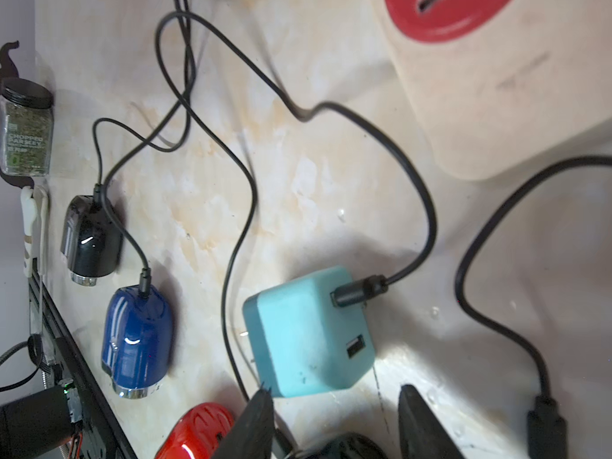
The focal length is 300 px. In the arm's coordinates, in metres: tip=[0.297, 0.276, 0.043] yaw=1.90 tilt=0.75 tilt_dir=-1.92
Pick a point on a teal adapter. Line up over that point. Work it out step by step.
Teal adapter: at (311, 342)
Where the gripper would land: (364, 383)
Offset right in the image ≈ -0.015 m
Offset up in the image ≈ 0.014 m
Image right, in the arm's axes = (cos(yaw), sin(yaw)) = (cos(1.90), sin(1.90)) = (-0.323, 0.946)
Image up, in the arm's axes = (-sin(yaw), cos(yaw)) = (-0.946, -0.323)
Move = offset right × image right + offset up × image up = -0.015 × (-0.323, 0.946) + 0.014 × (-0.946, -0.323) = (-0.008, -0.019) m
Target = tip + move = (0.297, 0.276) + (-0.008, -0.019) = (0.289, 0.257) m
Length of the move = √((-0.008)² + (-0.019)²) = 0.021 m
Already lined up (within 0.02 m)? 0.021 ≥ 0.02, so no
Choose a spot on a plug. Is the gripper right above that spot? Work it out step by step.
Plug: at (545, 422)
Where the gripper would land: (364, 383)
Offset right in the image ≈ 0.054 m
Offset up in the image ≈ 0.001 m
Image right, in the arm's axes = (cos(yaw), sin(yaw)) = (cos(1.90), sin(1.90)) = (-0.323, 0.946)
Image up, in the arm's axes = (-sin(yaw), cos(yaw)) = (-0.946, -0.323)
Move = offset right × image right + offset up × image up = 0.054 × (-0.323, 0.946) + 0.001 × (-0.946, -0.323) = (-0.018, 0.051) m
Target = tip + move = (0.297, 0.276) + (-0.018, 0.051) = (0.279, 0.327) m
Length of the move = √((-0.018)² + 0.051²) = 0.054 m
Lined up (within 0.02 m)? 0.054 ≥ 0.02, so no
